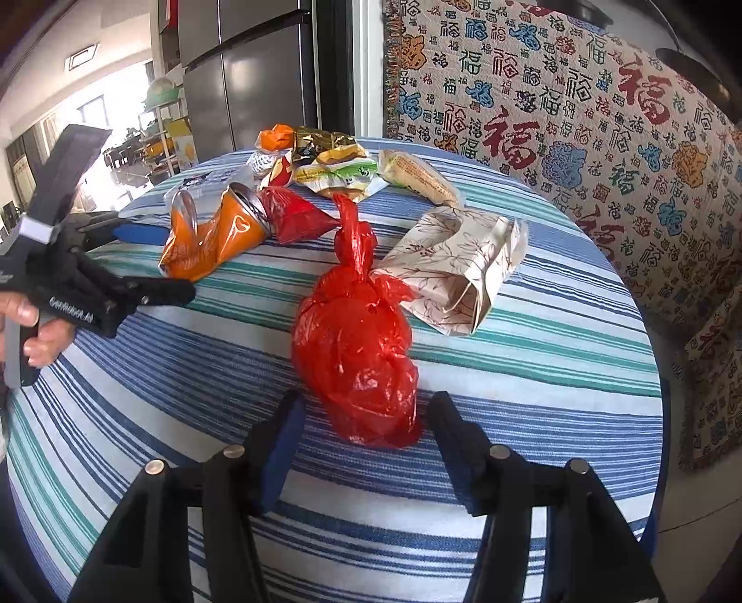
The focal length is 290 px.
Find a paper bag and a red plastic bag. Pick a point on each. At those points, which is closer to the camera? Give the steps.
Paper bag: at (457, 256), depth ≈ 14.0 cm
Red plastic bag: at (351, 336), depth ≈ 10.2 cm
Depths: 10.2 < 14.0
Closer: red plastic bag
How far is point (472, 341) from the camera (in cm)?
14.9
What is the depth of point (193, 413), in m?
0.12
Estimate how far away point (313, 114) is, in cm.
60.0
